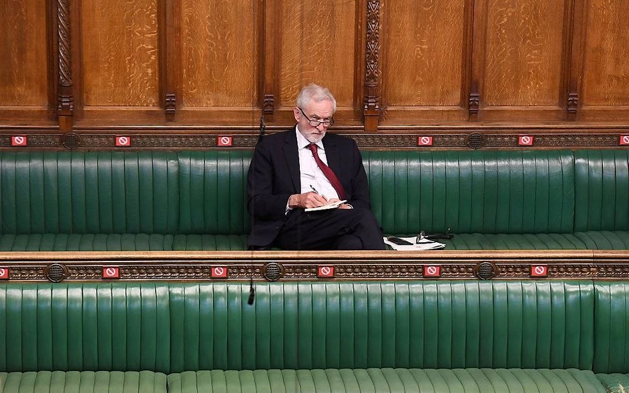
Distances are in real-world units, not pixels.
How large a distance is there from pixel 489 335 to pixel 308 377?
1.04m

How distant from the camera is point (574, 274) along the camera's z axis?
10.5m

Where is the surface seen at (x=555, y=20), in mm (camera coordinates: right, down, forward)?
(1636, -1194, 14104)

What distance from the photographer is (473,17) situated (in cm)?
1399

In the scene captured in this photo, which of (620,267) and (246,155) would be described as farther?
(246,155)

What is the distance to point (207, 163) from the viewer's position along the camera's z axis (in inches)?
521

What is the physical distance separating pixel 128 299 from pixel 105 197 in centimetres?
312

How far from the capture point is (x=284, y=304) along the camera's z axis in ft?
33.2

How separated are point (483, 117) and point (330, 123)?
197 cm

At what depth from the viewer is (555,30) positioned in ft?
46.3

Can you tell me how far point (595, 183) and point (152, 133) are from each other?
2.91 m

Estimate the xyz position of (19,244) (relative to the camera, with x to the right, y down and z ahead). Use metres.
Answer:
(-1.75, 0.29, 12.35)

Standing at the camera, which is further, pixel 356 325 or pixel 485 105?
pixel 485 105

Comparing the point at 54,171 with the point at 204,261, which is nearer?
the point at 204,261

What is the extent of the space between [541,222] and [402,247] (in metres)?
1.68

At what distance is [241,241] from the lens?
12.7 meters

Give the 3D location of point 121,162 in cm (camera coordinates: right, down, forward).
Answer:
(-122, -21, 1310)

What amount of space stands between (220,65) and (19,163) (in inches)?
64.1

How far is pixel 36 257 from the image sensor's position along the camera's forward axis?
10039 millimetres

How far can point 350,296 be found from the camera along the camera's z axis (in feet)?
33.4

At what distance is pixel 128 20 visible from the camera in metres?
13.6
